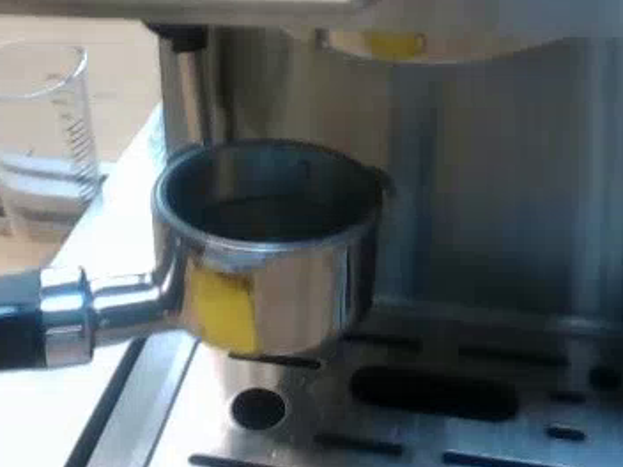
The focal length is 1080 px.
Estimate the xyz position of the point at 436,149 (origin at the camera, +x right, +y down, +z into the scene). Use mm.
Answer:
(41, -28, 356)

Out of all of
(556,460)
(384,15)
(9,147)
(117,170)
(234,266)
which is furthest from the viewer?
(117,170)

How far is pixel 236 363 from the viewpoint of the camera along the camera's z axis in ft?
1.24

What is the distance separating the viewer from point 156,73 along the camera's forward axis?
2.118 feet

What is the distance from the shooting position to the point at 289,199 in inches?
12.59

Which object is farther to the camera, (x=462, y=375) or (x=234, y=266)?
(x=462, y=375)

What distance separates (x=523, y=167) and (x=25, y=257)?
254 millimetres

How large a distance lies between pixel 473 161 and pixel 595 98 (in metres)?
0.04

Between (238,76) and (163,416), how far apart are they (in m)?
0.12

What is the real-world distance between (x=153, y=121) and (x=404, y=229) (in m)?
0.18

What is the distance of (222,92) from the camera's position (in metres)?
0.36

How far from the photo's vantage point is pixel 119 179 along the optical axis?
48.1cm

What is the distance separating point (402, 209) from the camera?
0.37 m

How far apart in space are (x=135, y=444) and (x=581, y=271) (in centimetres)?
16.0

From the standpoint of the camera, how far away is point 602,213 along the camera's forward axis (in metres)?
0.36

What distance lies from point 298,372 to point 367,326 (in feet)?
0.11

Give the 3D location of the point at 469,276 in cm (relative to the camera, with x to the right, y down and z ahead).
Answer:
(5.5, 1.5, 38.5)

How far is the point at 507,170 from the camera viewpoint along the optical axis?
0.35 metres

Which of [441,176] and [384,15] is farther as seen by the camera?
[441,176]

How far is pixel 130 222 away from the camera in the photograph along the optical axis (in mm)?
455

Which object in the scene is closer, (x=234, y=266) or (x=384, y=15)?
(x=384, y=15)

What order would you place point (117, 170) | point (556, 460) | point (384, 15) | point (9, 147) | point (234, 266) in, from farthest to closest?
point (117, 170) > point (9, 147) > point (556, 460) > point (234, 266) > point (384, 15)

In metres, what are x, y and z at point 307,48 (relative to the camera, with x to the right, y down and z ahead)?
(-0.001, -0.059, 0.342)
